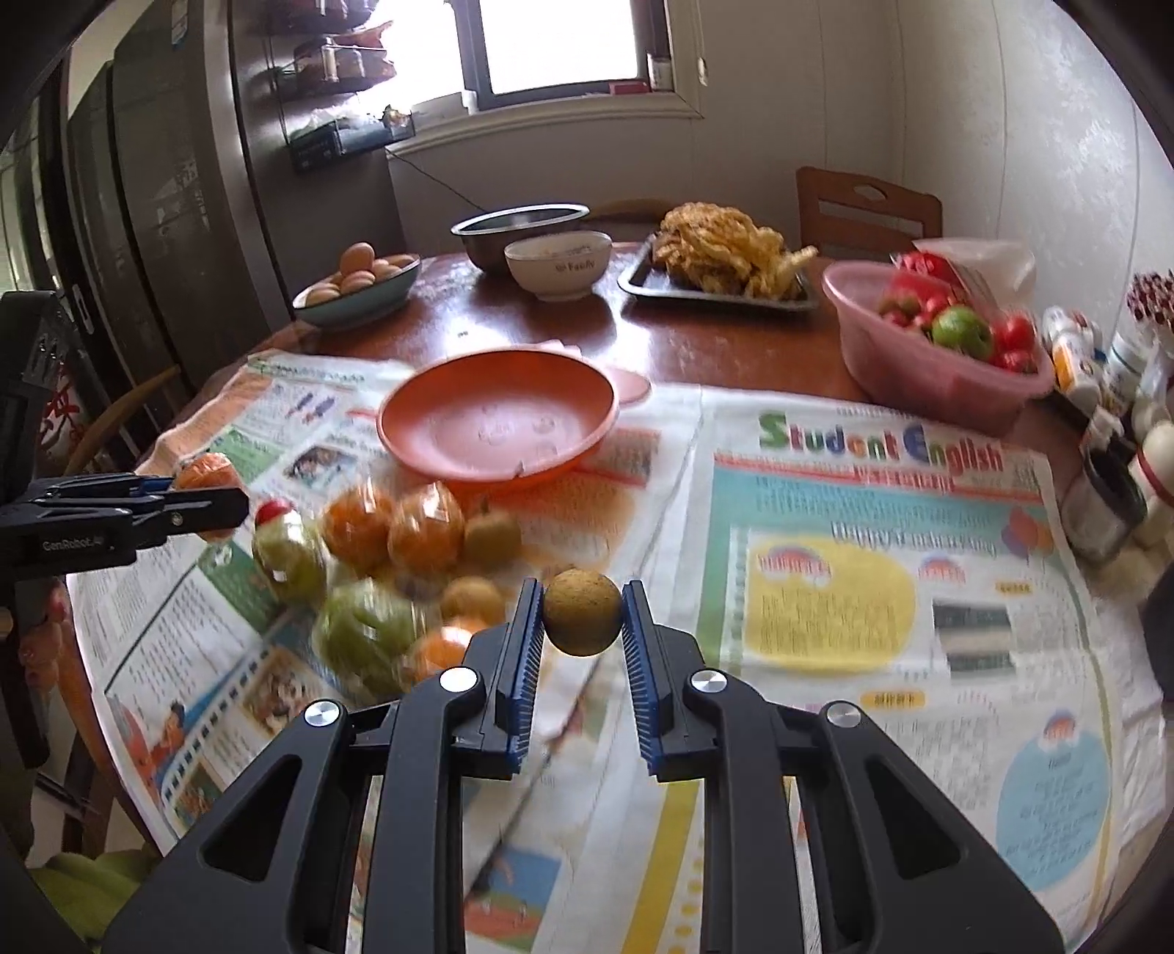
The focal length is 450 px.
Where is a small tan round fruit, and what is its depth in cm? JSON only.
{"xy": [580, 604], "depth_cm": 11.2}
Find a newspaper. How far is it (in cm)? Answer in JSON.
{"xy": [205, 607], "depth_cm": 19.3}
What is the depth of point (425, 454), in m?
0.265
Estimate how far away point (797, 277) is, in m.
0.421
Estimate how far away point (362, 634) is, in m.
0.143
